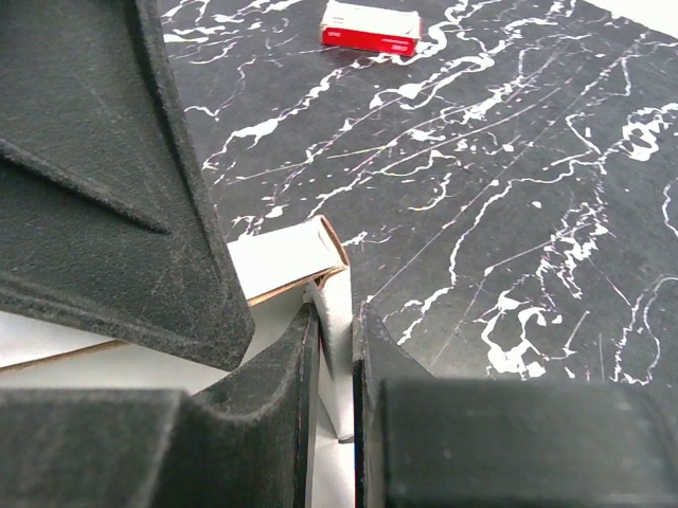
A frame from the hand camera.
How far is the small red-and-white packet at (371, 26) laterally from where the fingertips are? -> right 0.7 in
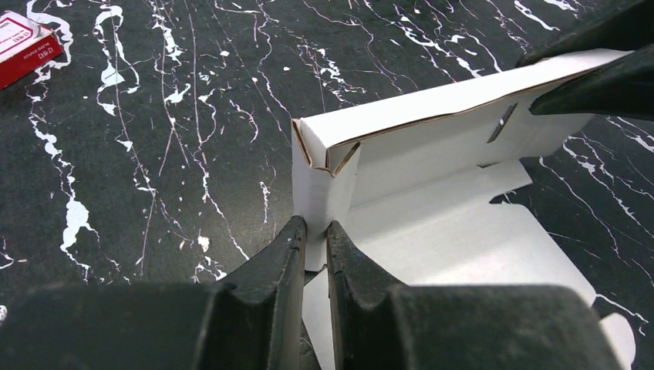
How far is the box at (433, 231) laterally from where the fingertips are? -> right 2.6 in
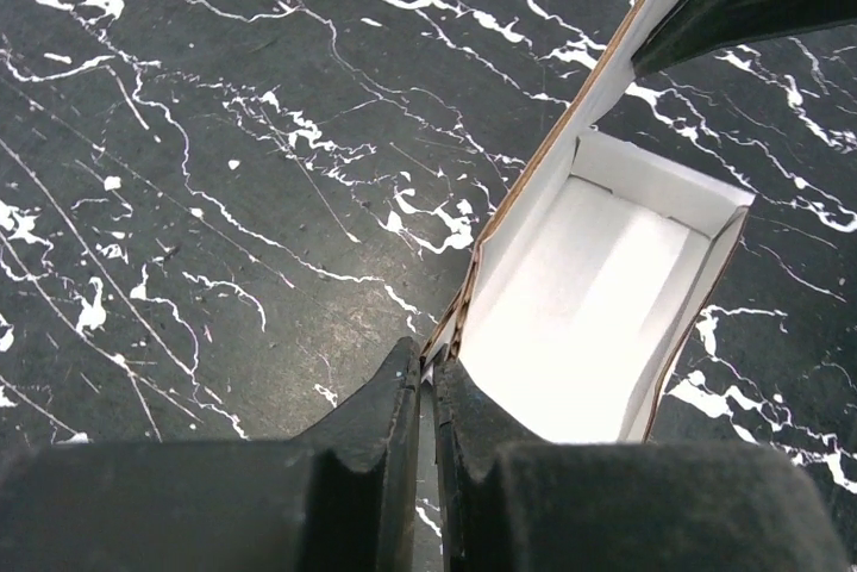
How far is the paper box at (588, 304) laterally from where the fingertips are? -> right 2.8 in
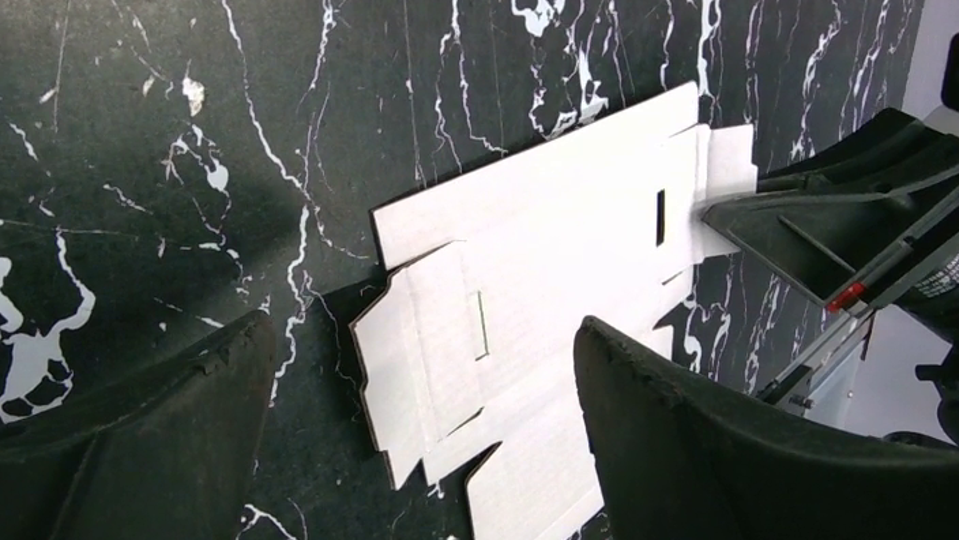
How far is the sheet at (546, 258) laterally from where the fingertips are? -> right 2.1 in
